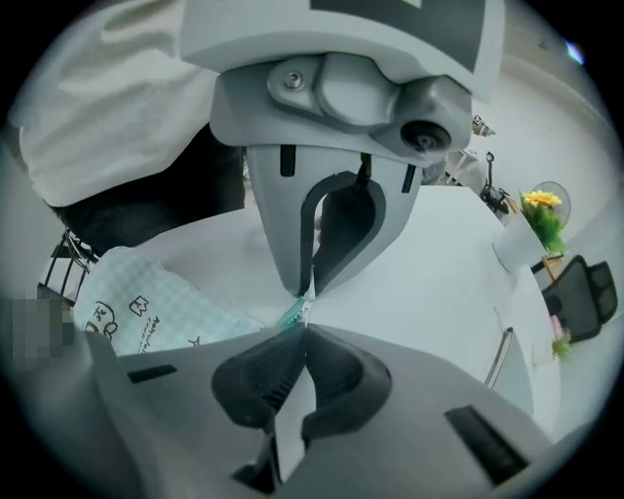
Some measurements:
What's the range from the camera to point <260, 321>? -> 4.2 inches
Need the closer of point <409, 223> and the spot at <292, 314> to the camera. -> the spot at <292, 314>
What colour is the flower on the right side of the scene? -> The flower is yellow-orange.
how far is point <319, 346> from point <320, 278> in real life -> 2.2 inches
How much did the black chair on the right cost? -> I can't tell the chair's price from this photo.
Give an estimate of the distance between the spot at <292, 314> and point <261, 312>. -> 1.0 inches
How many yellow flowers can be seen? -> Just one
